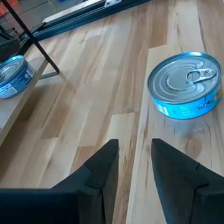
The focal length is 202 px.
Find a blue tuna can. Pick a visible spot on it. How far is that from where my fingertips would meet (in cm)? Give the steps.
Where the fingertips would meet: pixel (137, 149), depth ~ 11.0 cm
Blue tuna can: pixel (185, 84), depth ~ 22.9 cm
Ahead = object depth - fingertip depth = 22.9 - 11.0 = 11.9 cm
Right of the fingertips ~ 6.6 cm
Down from the fingertips ~ -5.3 cm
Distance = sqrt(ahead**2 + right**2 + down**2) = sqrt(11.9**2 + 6.6**2 + (-5.3)**2) = 14.6 cm
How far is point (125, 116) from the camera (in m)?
0.28
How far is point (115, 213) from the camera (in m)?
0.20
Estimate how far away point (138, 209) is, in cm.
19.7
